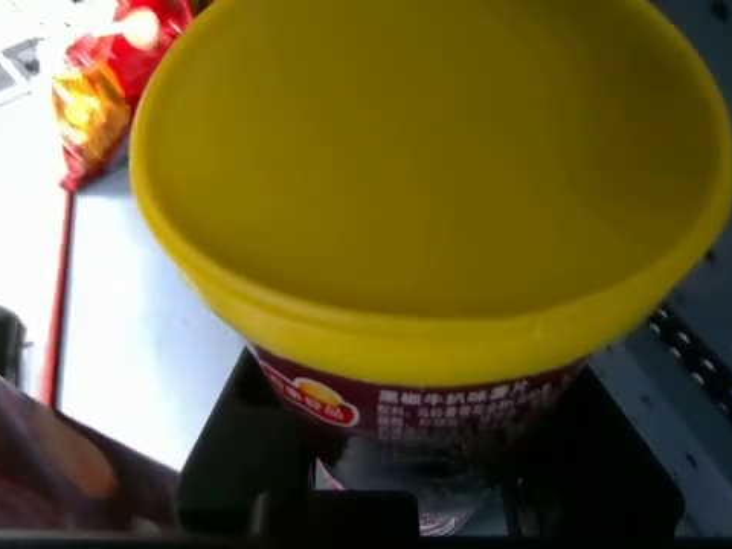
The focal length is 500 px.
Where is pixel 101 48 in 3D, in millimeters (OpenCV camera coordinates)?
(-214, -183, 395)

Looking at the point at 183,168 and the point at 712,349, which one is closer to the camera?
the point at 183,168

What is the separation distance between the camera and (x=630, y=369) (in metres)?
0.21

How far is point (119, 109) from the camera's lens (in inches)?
16.82

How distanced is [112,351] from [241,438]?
273 millimetres

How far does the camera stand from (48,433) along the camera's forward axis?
16.5 centimetres

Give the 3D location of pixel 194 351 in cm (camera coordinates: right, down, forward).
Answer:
(-10.3, 4.6, 29.8)

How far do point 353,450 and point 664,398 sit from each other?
0.558ft

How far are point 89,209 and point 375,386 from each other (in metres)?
0.42

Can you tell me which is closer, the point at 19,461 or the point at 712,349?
the point at 19,461

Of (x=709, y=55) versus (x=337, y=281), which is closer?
(x=337, y=281)

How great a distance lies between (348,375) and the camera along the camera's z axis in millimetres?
51

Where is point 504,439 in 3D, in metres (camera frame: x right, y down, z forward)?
(0.018, 0.022, 0.067)

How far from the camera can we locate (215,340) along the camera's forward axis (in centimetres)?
29.9

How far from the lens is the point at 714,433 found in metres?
0.18

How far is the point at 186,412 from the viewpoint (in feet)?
0.90

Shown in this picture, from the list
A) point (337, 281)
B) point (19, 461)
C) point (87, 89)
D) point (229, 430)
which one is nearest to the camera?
point (337, 281)

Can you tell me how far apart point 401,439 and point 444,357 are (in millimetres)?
21

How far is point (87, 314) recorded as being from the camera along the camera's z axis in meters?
0.33

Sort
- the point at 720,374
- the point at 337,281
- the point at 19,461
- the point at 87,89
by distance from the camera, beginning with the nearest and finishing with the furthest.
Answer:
the point at 337,281 → the point at 19,461 → the point at 720,374 → the point at 87,89

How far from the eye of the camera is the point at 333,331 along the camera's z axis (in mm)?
46

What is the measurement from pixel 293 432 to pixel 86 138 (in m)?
0.44

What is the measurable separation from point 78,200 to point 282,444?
41.3 cm
